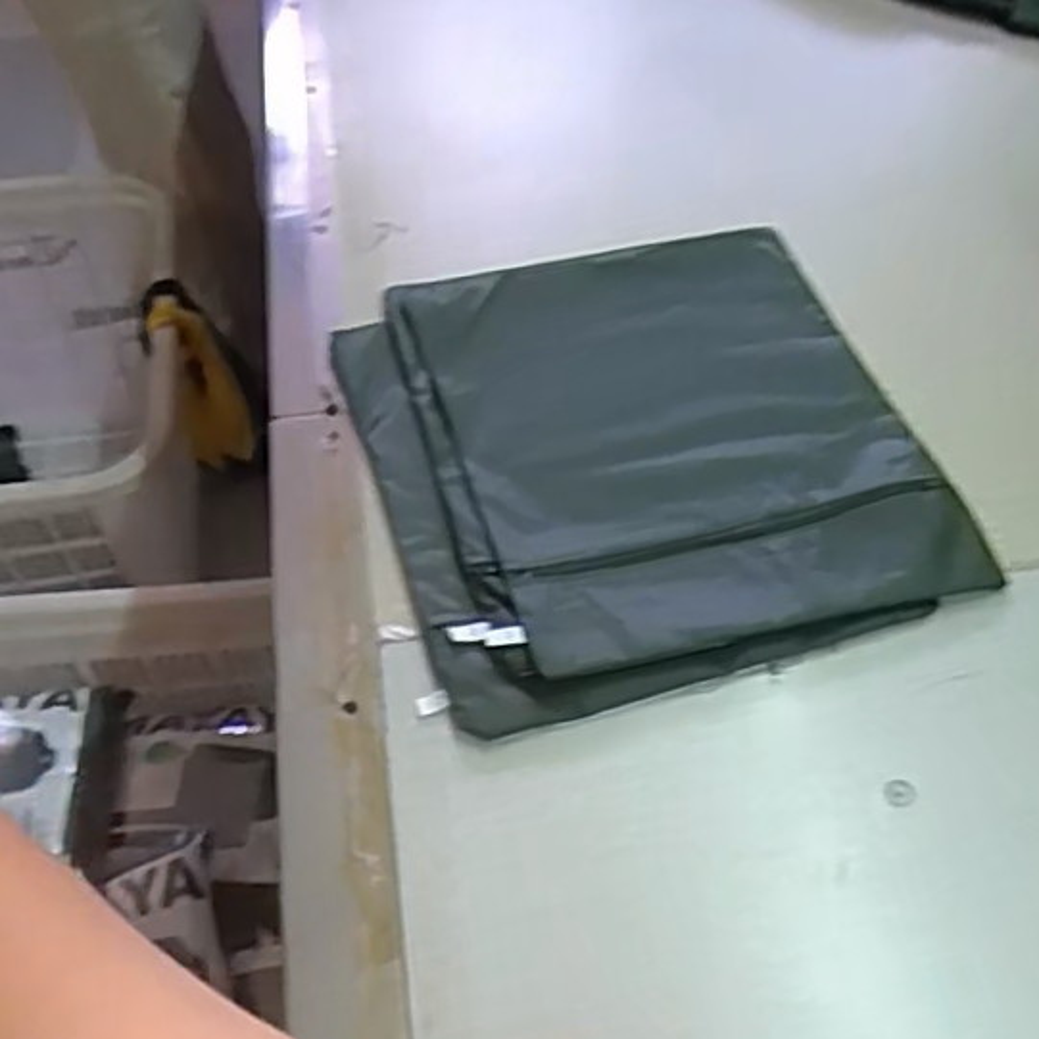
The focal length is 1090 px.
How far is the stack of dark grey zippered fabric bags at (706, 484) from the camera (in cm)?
64.3
